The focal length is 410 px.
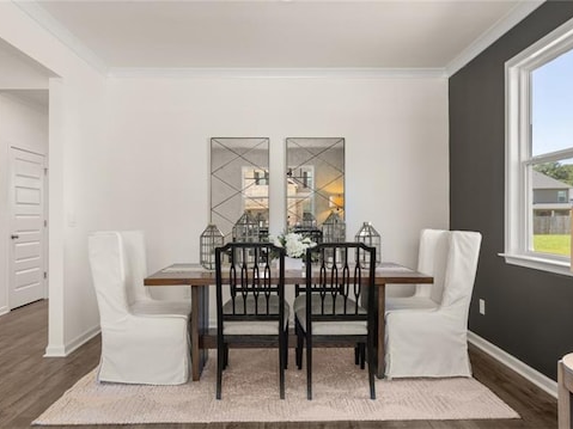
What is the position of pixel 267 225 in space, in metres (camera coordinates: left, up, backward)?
(0.20, -0.11, -4.27)

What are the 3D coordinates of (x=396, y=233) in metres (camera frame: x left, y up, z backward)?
(-1.15, -0.20, -4.34)

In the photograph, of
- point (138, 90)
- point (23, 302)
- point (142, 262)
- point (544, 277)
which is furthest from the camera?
point (23, 302)

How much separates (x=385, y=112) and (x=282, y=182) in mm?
1297

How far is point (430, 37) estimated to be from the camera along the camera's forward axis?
355 cm

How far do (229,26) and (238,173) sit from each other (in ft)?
4.74

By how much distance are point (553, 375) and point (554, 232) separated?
0.92 meters

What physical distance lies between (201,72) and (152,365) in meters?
2.86

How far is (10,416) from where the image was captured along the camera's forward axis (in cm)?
232

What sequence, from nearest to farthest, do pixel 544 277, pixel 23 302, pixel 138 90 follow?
pixel 544 277 → pixel 138 90 → pixel 23 302

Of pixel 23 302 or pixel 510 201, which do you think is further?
pixel 23 302

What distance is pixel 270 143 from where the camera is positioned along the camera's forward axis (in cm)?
428

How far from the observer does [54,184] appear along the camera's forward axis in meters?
3.40

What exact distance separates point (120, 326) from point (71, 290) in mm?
1036

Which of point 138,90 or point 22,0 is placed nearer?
point 22,0

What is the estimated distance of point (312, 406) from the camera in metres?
2.44

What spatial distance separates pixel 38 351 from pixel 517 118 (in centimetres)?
428

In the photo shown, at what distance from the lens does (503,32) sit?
129 inches

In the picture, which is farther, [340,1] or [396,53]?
[396,53]

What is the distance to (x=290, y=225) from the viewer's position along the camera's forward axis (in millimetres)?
4287

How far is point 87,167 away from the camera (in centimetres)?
384

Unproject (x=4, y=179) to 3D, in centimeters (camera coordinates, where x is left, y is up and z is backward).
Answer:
(336, 41, -485)

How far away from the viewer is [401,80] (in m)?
4.34
